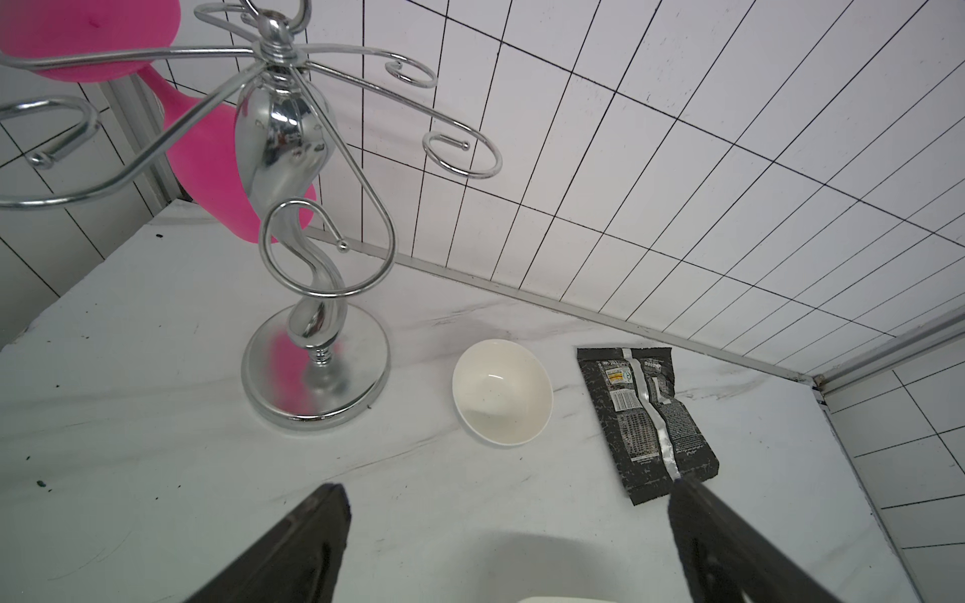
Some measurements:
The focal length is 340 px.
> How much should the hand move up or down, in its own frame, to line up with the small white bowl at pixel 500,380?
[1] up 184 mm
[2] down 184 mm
2
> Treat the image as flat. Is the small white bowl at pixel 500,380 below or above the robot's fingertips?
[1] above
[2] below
1
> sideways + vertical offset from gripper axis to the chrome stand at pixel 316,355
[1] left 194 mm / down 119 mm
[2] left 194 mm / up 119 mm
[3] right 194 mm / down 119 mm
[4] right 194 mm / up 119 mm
1
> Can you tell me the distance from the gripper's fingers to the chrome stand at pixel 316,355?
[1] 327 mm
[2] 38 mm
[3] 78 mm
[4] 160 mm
1
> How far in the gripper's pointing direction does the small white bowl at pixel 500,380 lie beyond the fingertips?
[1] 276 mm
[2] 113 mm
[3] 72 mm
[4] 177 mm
1
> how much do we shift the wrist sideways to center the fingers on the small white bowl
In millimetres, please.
Right 1 mm
